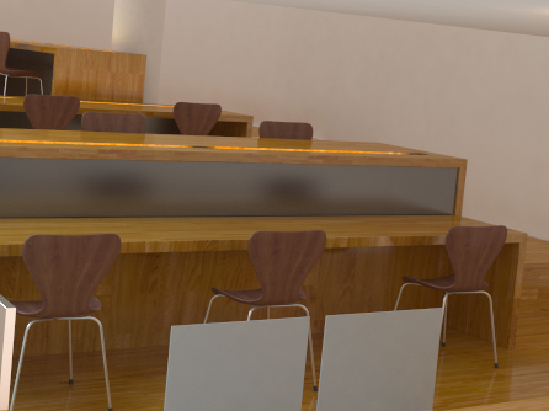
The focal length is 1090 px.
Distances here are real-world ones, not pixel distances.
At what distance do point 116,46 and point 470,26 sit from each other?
5.98m

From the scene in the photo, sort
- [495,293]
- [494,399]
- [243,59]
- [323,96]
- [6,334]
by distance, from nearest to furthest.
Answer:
1. [6,334]
2. [494,399]
3. [495,293]
4. [323,96]
5. [243,59]

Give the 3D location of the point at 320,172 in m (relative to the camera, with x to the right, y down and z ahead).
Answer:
(0.23, -0.17, 5.59)

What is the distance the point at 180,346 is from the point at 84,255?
3.76ft

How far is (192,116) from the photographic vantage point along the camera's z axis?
7.57 meters

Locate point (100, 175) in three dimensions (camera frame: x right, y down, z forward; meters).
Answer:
(-0.78, -0.13, 4.87)

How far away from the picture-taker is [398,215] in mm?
5897

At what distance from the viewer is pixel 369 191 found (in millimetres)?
5794

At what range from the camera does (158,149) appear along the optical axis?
505 centimetres

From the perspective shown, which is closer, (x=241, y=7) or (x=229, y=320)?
(x=229, y=320)

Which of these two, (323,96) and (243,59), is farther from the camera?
(243,59)

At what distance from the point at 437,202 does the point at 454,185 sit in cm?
15

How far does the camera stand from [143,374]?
4.70m

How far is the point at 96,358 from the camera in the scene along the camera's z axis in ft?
15.9

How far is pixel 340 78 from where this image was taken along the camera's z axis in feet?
30.5

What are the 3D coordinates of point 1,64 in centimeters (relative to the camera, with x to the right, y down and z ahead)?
(-214, -110, 839)

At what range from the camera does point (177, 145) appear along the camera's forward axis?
17.5ft

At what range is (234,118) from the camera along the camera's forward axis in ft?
26.5

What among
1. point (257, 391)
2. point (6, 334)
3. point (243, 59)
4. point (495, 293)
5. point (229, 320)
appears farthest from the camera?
point (243, 59)

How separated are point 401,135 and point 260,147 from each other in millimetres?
3196

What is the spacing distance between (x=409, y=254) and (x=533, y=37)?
2392mm

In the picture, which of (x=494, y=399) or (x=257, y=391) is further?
(x=494, y=399)

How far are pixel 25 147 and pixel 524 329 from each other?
3.10m
